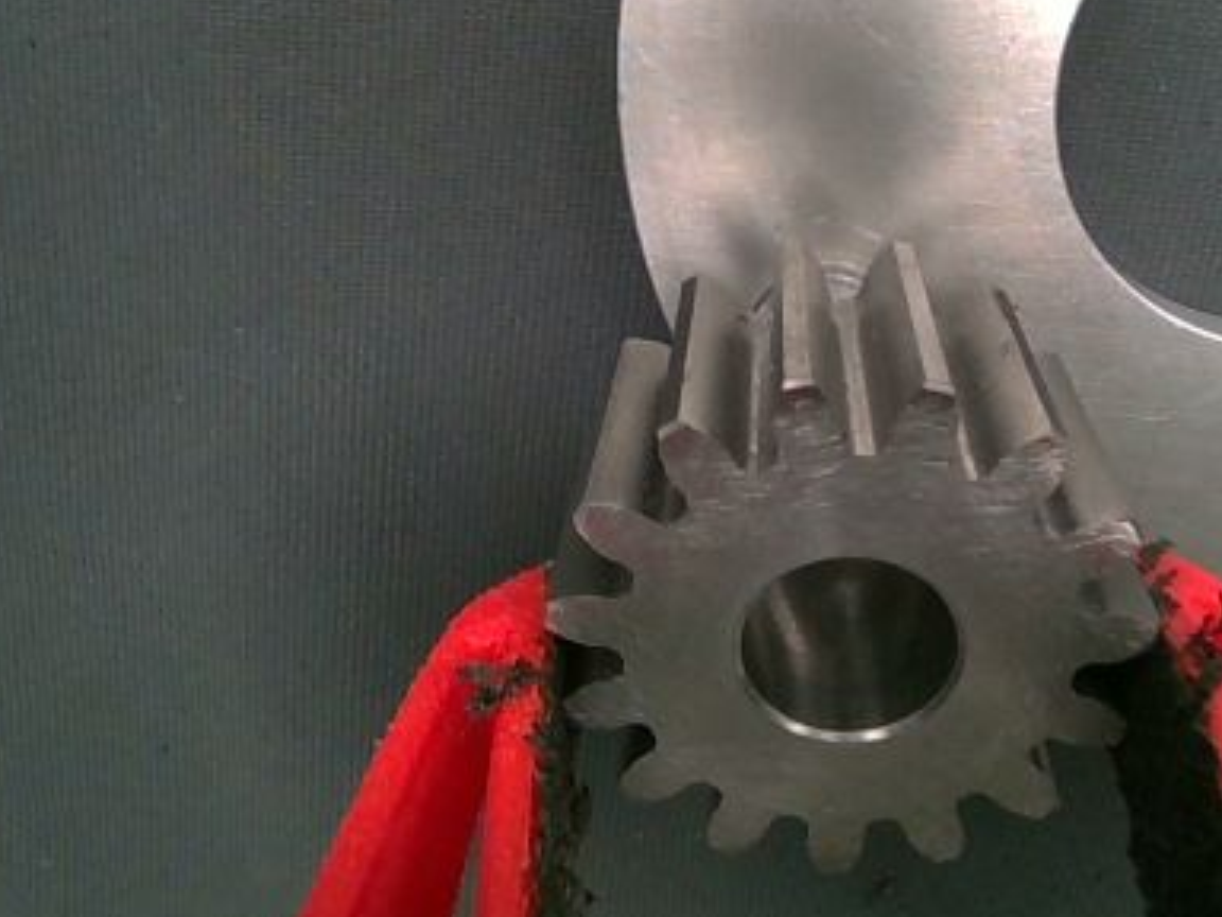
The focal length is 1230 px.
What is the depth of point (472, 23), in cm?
12.8
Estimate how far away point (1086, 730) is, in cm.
8.5
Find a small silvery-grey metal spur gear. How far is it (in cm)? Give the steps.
Location: (857, 587)
Endpoints: (681, 307), (960, 822)
Apparent size = sqrt((960 - 681)**2 + (822 - 307)**2) = 586 px
Real size ~ 4.4 cm
Depth = focal length * real size / apparent size = 1230 * 4.4 / 586 = 9.2 cm
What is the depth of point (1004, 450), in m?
0.078
